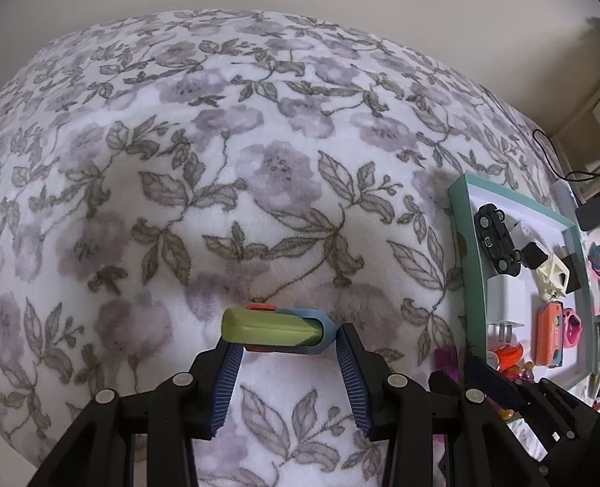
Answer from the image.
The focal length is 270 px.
Is the green-blue toy at column 277, row 327 more than 0.05 meters from where the picture was taken?
yes

Estimate how far the spot at pixel column 97, row 96 lies from the green-blue toy at column 277, row 327 in the physical scene. Answer in a sentence.
I'd say 0.340 meters.

What's the 3D distance the spot at pixel column 356, row 353 to the spot at pixel column 407, row 273? Tell me briefly.
Around 0.125 meters, point to point.

Calculate the distance from the spot at pixel column 174, row 216 to the spot at pixel column 274, row 162. Answer in a sentence.
My estimate is 0.090 meters.

